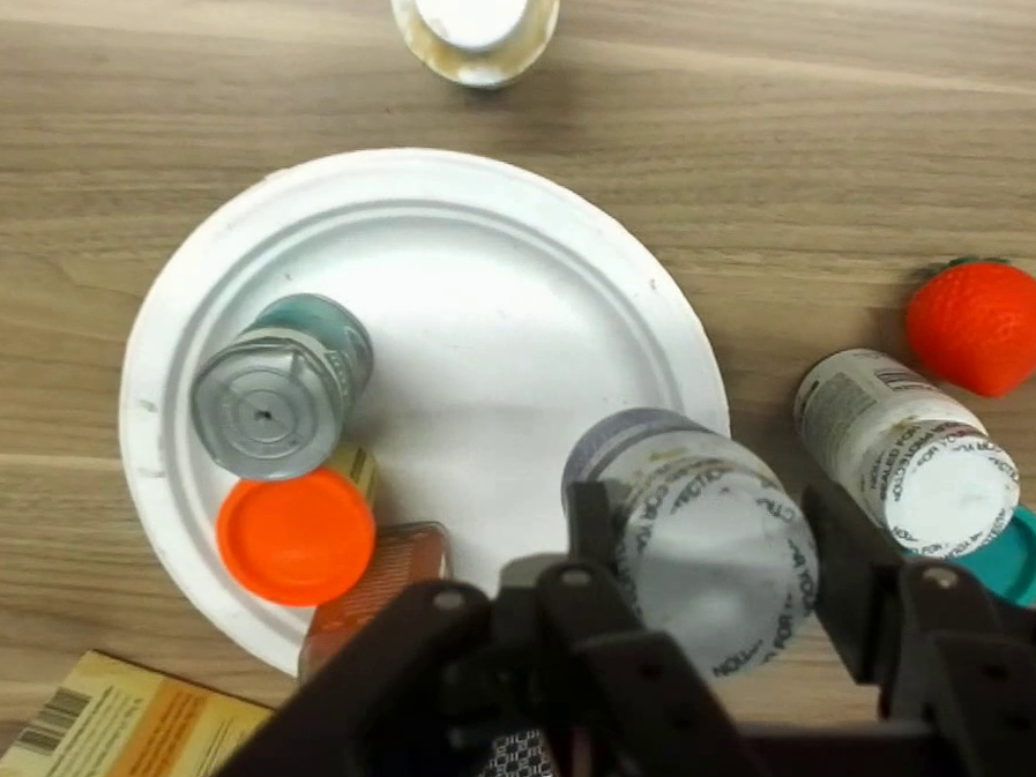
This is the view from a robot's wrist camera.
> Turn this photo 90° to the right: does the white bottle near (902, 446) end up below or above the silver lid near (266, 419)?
Below.
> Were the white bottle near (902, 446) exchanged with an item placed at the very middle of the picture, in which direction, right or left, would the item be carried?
Right.
